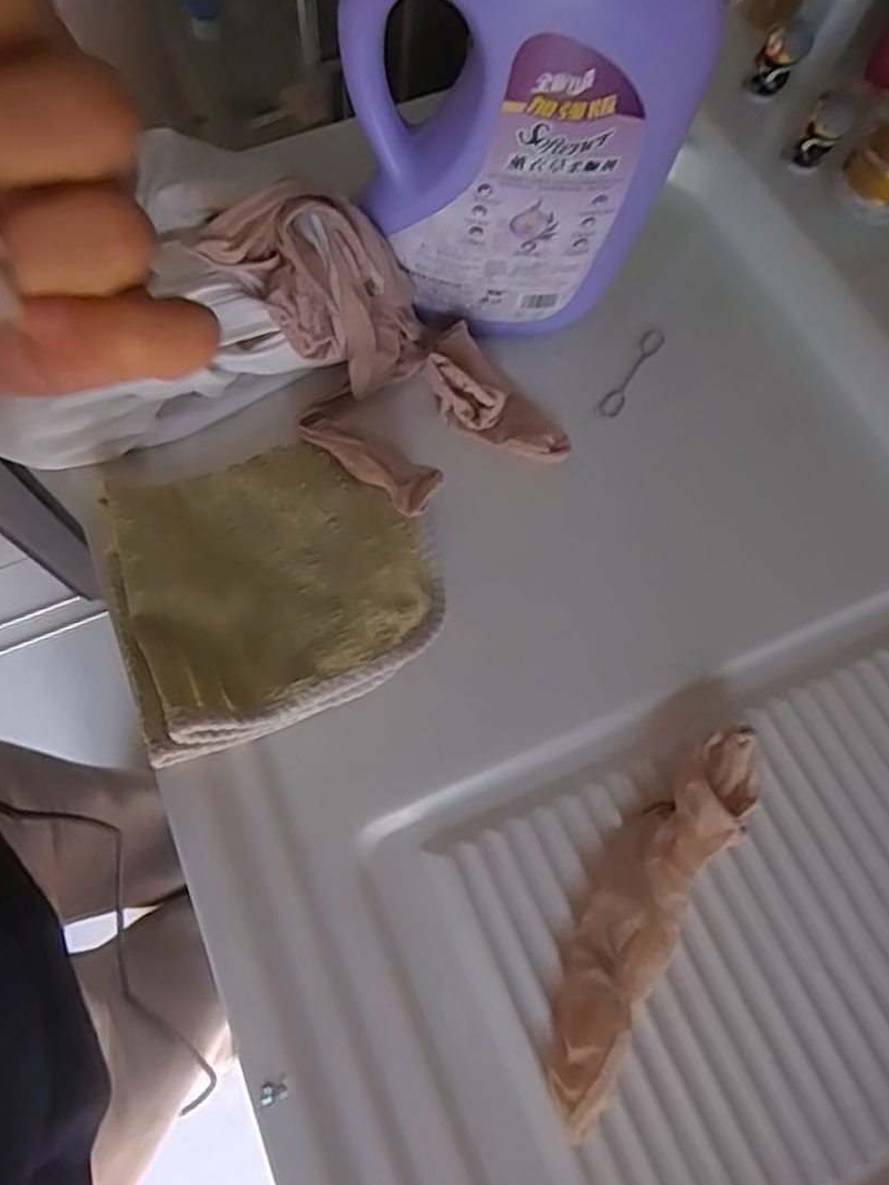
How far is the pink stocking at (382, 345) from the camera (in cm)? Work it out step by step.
Endpoints: (285, 185), (538, 459)
True size ~ 21.0 cm
Apparent size = sqrt((538 - 285)**2 + (459 - 185)**2) = 373 px
Focal length ~ 770 px
Depth = focal length * true size / apparent size = 770 * 21.0 / 373 = 43.4 cm
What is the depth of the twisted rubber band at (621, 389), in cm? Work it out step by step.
Endpoints: (659, 329), (602, 418)
True size ~ 7.1 cm
Apparent size = sqrt((659 - 602)**2 + (418 - 329)**2) = 106 px
Depth = focal length * true size / apparent size = 770 * 7.1 / 106 = 51.6 cm
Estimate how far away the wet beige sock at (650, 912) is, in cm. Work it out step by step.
Endpoints: (749, 727), (556, 1112)
True size ~ 21.2 cm
Apparent size = sqrt((749 - 556)**2 + (1112 - 727)**2) = 431 px
Depth = focal length * true size / apparent size = 770 * 21.2 / 431 = 37.9 cm
